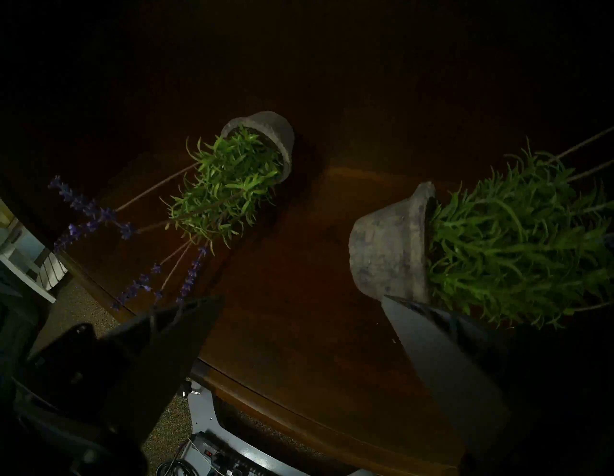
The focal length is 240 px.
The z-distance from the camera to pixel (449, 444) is 124 mm.
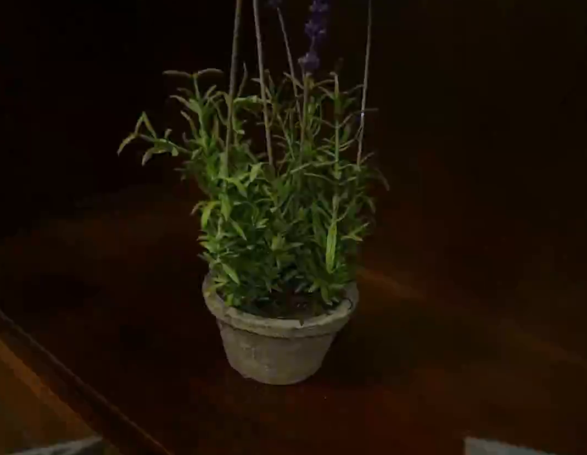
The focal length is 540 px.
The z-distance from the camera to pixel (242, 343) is 323 mm.
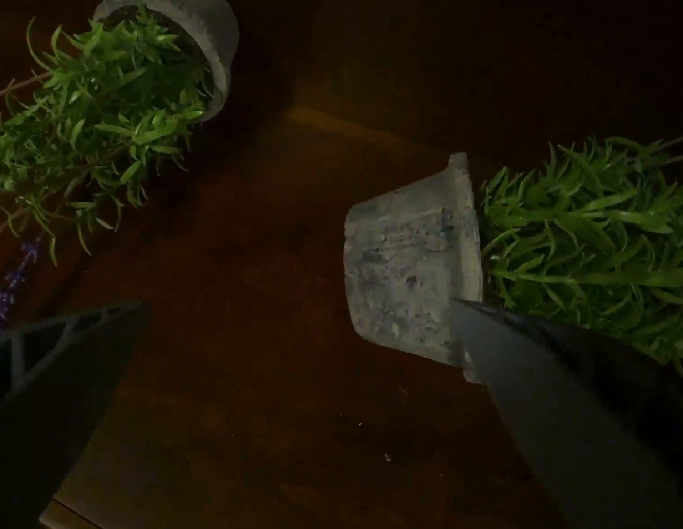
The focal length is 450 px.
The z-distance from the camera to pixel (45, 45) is 331 mm.
